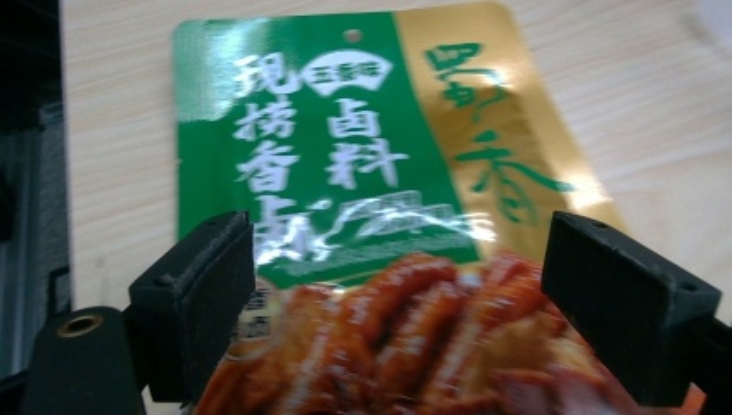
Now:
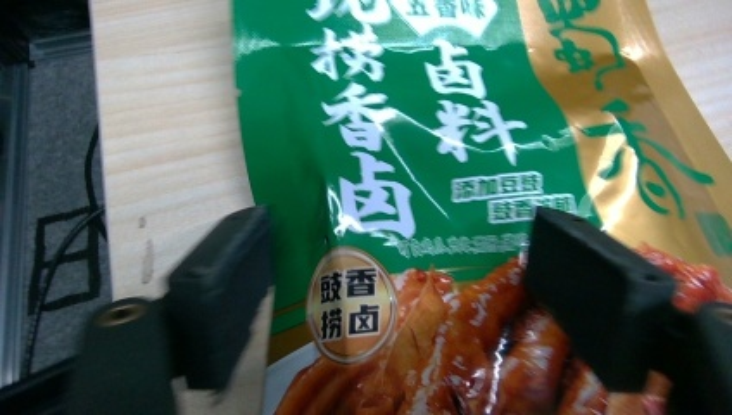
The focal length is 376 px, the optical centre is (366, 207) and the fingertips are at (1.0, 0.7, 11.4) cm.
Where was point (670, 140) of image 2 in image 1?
[535, 159]
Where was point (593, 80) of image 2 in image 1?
[472, 113]
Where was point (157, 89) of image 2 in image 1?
[117, 153]
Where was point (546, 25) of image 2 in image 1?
[434, 73]
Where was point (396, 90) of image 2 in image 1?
[301, 141]
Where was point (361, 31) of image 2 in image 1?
[277, 101]
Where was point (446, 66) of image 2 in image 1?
[347, 116]
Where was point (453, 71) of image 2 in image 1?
[352, 119]
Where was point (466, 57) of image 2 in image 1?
[366, 107]
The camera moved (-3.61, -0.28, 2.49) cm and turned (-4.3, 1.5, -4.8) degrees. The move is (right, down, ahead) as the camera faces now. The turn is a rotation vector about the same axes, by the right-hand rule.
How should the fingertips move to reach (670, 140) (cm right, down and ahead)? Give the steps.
Same point in image 1: (535, 159)
Lens distortion: small
With the camera's turn undone = (535, 159) rotated by (4.3, -1.5, 4.8) degrees = (530, 145)
Parallax in x = 530 − 670 = -140 px
Pixels from centre = 530 − 366 = 164 px
Depth = (focal length × move right − pixels from centre × move ahead) ÷ parallax = (376 × (-3.61) − 164 × 2.49) ÷ (-140) = (-1357.36 − 408.36) ÷ (-140) = -1765.72 ÷ (-140) = 12.6 cm
Right of the camera = (x − centre x) × depth ÷ focal length = (670 − 366) × 12.6 ÷ 376 = 10.2 cm
Down from the camera = (y − centre y) × depth ÷ focal length = (140 − 207) × 12.6 ÷ 376 = -2.2 cm
From the fingertips = (right, down, depth) − fingertips = (10.2, -2.2, 12.6) − (1.0, 0.7, 11.4) = (9.2, -2.9, 1.2) cm
Between the fingers? no
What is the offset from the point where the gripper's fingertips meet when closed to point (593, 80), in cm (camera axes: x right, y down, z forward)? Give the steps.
Same point in image 1: (472, 113)
Lens distortion: small
With the camera's turn undone = (472, 113) rotated by (4.3, -1.5, 4.8) degrees = (472, 92)
Parallax in x = 472 − 593 = -121 px
Pixels from centre = 472 − 366 = 106 px
Depth = (focal length × move right − pixels from centre × move ahead) ÷ parallax = (376 × (-3.61) − 106 × 2.49) ÷ (-121) = (-1357.36 − 263.94) ÷ (-121) = -1621.3 ÷ (-121) = 13.4 cm
Right of the camera = (x − centre x) × depth ÷ focal length = (593 − 366) × 13.4 ÷ 376 = 8.1 cm
Down from the camera = (y − centre y) × depth ÷ focal length = (80 − 207) × 13.4 ÷ 376 = -4.5 cm
From the fingertips = (right, down, depth) − fingertips = (8.1, -4.5, 13.4) − (1.0, 0.7, 11.4) = (7.1, -5.2, 2.0) cm
Between the fingers? no
